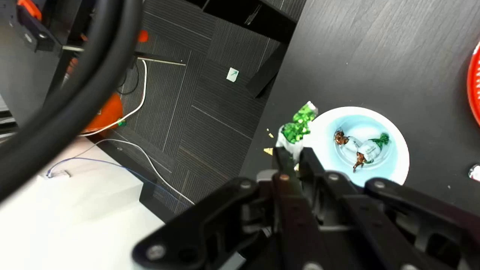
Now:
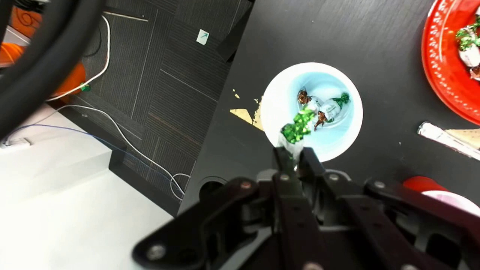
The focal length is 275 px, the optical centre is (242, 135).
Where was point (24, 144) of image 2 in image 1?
[64, 176]
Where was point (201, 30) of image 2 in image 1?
[231, 69]
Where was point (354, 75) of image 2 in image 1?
[393, 115]
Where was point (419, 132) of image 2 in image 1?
[470, 175]
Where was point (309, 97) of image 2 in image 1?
[346, 138]
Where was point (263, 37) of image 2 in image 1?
[297, 79]
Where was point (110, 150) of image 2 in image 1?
[141, 183]
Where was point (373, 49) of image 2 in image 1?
[413, 89]
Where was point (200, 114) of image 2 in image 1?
[228, 148]
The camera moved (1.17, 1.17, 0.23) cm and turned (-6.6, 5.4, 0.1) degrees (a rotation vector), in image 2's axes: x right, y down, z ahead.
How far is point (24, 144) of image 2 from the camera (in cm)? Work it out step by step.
Match in image 1: (64, 176)
Lens distortion: small
Corrected for the turn = (64, 176) rotated by (6.6, -5.4, -0.1) degrees = (27, 146)
Shift in x = 27 − 24 = 3 px, too small to triangulate
Depth by eye ≈ 132.3 cm
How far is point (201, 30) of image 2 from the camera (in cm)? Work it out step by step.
Match in image 1: (231, 69)
Lens distortion: small
Corrected for the turn = (231, 69) rotated by (6.6, -5.4, -0.1) degrees = (204, 34)
Shift in y = 34 − 30 = 4 px, too small to triangulate
Depth by eye ≈ 127.1 cm
